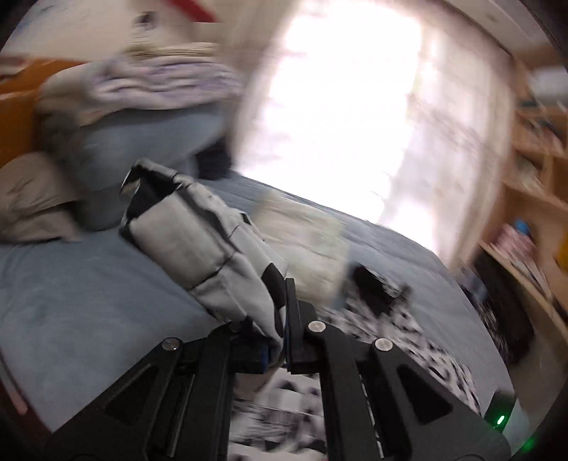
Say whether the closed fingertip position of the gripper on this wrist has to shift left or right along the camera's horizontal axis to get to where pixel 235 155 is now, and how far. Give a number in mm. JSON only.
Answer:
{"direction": "left", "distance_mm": 364}

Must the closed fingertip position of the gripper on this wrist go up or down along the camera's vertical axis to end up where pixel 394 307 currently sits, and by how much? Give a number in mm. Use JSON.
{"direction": "down", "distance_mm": 242}

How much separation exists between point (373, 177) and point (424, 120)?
2.188 feet

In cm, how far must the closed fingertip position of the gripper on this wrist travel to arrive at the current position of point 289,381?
32.0

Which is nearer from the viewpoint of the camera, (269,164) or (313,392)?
(313,392)

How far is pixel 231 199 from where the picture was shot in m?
1.089

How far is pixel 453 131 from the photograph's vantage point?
1.263 m

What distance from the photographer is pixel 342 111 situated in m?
1.453

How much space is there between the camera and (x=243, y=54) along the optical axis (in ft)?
4.565

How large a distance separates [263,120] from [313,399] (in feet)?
5.731

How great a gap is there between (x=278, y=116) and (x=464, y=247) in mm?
1940

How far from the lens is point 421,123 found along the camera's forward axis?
132.3 centimetres

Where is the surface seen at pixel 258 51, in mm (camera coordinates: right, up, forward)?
(-171, 1432, 1362)

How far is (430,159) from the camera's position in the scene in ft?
4.624

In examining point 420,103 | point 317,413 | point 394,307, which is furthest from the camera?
point 420,103

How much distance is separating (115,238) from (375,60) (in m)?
1.942

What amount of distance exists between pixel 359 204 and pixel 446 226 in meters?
0.842

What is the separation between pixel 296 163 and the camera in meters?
1.675

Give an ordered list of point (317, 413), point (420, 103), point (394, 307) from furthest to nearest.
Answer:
1. point (420, 103)
2. point (394, 307)
3. point (317, 413)

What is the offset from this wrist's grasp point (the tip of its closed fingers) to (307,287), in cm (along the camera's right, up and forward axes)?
(7.4, -11.8, 41.8)

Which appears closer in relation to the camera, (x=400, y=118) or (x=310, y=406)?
(x=310, y=406)

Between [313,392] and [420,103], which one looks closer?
[313,392]

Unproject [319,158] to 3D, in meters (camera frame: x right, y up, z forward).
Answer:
(0.312, 0.535, 1.625)

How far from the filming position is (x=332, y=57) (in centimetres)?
128.1

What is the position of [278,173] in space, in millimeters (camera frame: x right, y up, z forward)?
(-4, 434, 1725)

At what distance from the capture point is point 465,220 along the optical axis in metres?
1.419

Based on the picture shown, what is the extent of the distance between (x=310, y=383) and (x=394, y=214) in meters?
1.613
